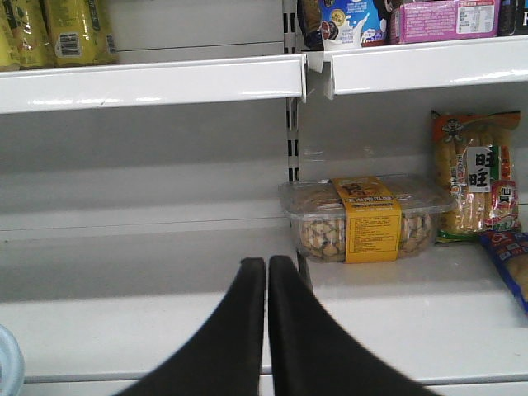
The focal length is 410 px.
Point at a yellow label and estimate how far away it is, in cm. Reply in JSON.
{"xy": [363, 218], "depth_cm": 55.1}
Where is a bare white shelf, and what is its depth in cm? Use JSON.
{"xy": [149, 326], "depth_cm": 49.2}
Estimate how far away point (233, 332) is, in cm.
7.8
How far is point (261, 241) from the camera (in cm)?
69.1
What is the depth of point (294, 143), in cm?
69.1
